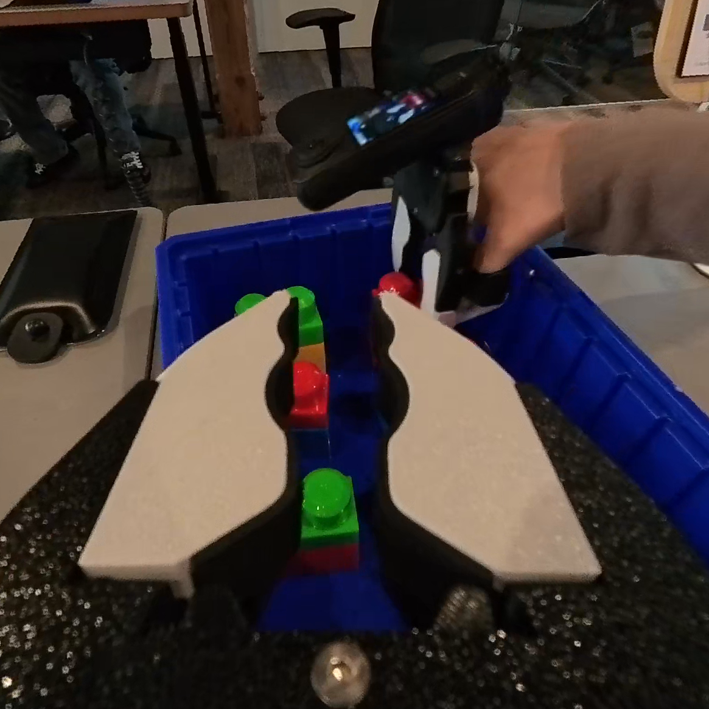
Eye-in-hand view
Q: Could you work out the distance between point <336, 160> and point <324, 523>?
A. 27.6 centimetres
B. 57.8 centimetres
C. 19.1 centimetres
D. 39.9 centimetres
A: C
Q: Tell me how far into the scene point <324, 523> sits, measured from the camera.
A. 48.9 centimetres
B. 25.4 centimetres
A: B
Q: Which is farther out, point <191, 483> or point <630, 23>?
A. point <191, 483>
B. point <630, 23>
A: B
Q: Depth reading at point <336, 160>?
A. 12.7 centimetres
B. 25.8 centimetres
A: B
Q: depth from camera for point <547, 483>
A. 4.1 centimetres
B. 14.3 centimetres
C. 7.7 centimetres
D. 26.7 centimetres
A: C
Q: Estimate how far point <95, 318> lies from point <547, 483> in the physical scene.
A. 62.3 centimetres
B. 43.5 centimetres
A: B
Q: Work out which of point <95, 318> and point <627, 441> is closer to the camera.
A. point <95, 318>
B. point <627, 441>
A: B
